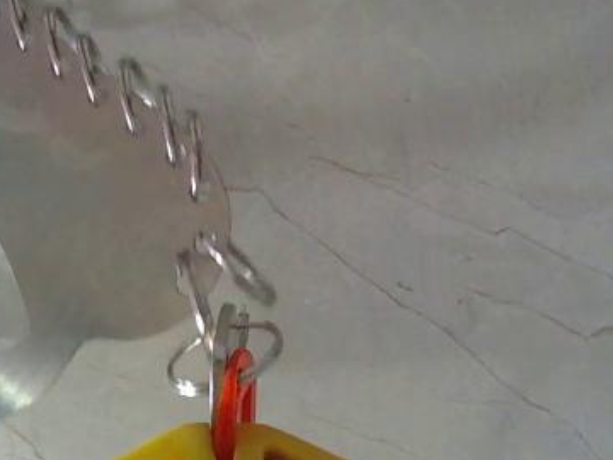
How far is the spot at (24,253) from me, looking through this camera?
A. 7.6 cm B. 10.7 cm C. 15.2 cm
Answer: C. 15.2 cm
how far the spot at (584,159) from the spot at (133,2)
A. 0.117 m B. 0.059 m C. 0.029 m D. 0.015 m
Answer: A. 0.117 m
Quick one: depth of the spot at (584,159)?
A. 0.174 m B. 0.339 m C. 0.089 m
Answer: A. 0.174 m
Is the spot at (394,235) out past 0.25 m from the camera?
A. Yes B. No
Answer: B. No
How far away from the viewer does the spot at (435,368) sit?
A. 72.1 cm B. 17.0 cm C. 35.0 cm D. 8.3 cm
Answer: B. 17.0 cm
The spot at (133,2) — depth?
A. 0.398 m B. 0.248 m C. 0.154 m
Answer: C. 0.154 m
